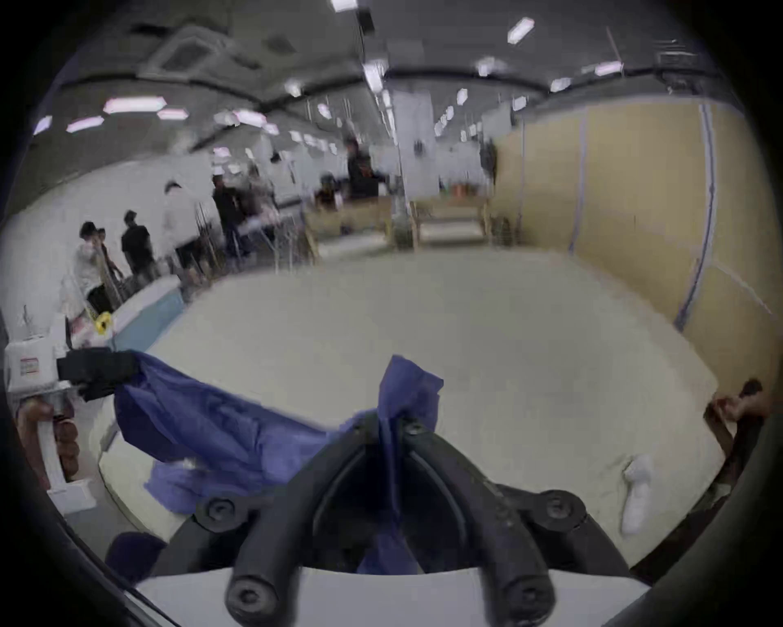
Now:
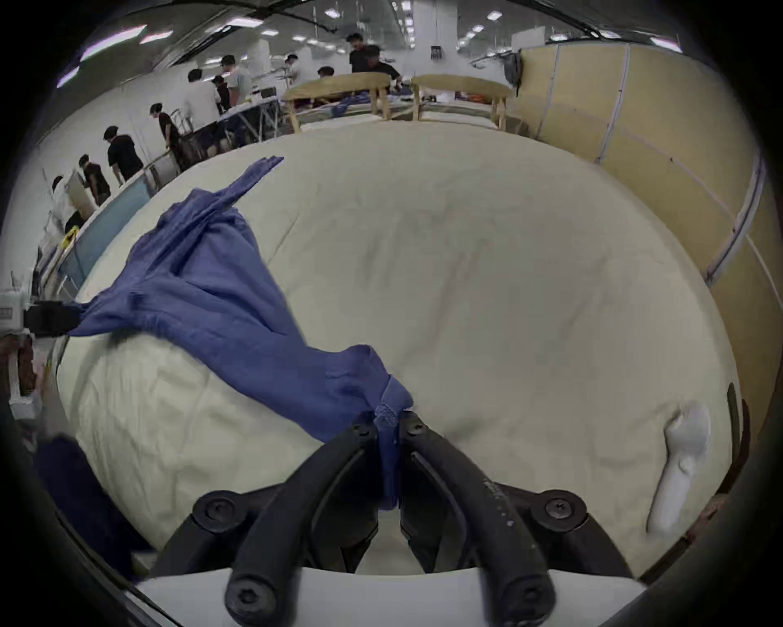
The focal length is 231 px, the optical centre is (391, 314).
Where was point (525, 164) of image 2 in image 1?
[513, 299]
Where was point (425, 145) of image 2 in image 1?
[438, 298]
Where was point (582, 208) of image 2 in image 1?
[556, 335]
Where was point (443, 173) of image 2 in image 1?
[458, 334]
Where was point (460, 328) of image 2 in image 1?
[484, 451]
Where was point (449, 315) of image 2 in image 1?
[478, 445]
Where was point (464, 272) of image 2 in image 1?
[482, 419]
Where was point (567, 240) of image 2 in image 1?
[543, 374]
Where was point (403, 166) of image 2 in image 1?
[430, 329]
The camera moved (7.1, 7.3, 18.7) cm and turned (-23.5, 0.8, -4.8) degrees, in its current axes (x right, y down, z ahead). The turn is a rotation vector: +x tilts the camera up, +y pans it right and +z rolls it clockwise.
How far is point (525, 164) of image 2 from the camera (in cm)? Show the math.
Same point in image 1: (513, 299)
Lens distortion: too large to triangulate
Estimated depth ≈ 39.3 cm
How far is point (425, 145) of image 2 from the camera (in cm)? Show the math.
Same point in image 1: (438, 298)
Lens distortion: too large to triangulate
Estimated depth ≈ 42.9 cm
